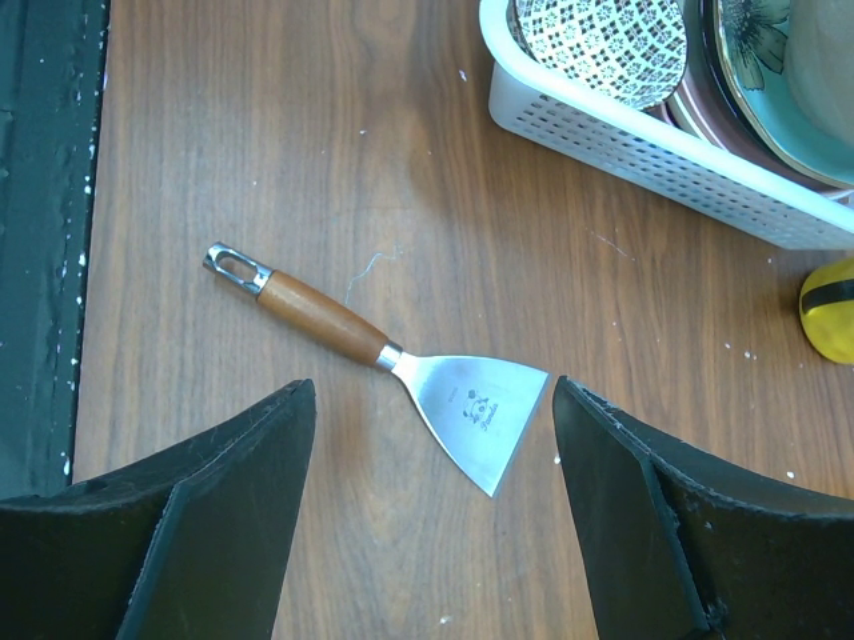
* **the yellow mug located at <829, 287> along-axis distance ahead of gripper:** 16.6 centimetres
* **the pale green flowered plate located at <751, 27> offset from the jaw tips along pointing direction:** 27.6 centimetres
* **the wooden-handled spatula located at <475, 403> forward distance from tips along the gripper's axis:** 9.7 centimetres
* **the pale green flowered plate located at <751, 27> horizontal side vs hand:** right
* **the wooden-handled spatula located at <475, 403> L/R of the jaws:** right
* **required lateral move for the yellow mug located at <829, 287>:** right
